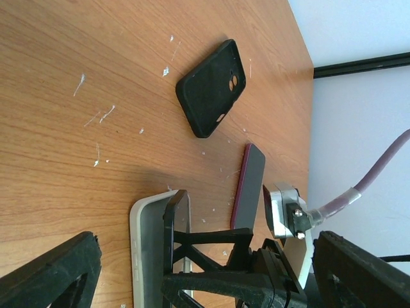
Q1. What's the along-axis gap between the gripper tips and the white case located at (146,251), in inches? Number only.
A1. 3.6

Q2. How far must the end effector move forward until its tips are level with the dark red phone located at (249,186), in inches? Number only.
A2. 11.1

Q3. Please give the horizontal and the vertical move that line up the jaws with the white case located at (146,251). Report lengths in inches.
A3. 2.1 to the left; 3.9 down

